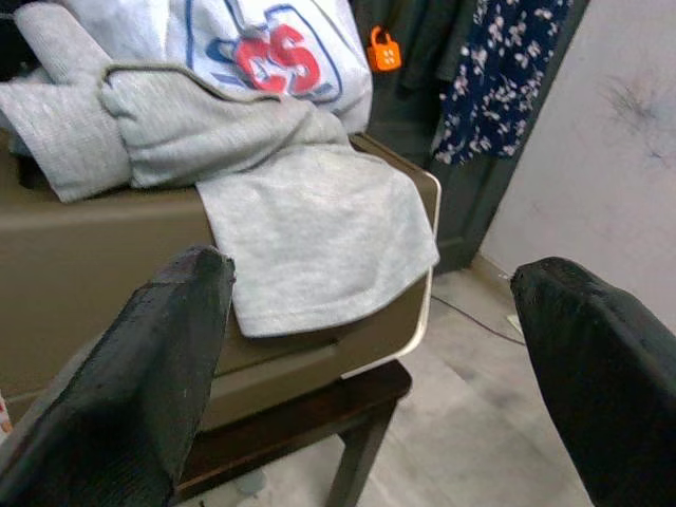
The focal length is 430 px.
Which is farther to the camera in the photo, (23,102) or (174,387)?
(23,102)

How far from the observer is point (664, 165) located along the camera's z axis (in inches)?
45.18

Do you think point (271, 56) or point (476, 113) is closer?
point (271, 56)

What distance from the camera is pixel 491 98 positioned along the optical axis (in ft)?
3.662

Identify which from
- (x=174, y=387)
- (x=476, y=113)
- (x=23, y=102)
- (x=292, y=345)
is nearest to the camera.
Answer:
(x=174, y=387)

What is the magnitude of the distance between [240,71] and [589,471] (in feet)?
1.341

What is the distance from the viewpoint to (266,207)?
1.070ft

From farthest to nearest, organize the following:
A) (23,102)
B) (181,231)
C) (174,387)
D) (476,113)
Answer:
(476,113), (181,231), (23,102), (174,387)

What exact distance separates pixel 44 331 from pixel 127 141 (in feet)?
0.444

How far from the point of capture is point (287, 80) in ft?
1.339

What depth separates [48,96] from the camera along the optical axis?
252 mm

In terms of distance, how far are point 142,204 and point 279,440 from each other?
0.324 metres

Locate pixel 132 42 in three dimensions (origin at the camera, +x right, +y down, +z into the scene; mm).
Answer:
(-173, -174, 356)

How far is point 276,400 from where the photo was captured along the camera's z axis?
39.8 centimetres

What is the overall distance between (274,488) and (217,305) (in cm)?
92.0

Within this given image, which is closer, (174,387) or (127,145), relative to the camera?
(174,387)

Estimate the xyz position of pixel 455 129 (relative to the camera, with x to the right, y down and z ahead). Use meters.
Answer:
(0.278, -0.286, 1.009)

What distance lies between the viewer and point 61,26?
1.010ft

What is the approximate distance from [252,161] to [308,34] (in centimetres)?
17.3

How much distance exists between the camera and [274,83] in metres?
0.402

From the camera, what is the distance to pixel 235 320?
1.115 feet

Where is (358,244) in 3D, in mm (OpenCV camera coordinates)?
(16, -5, 349)

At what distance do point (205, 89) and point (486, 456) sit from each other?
1028 mm
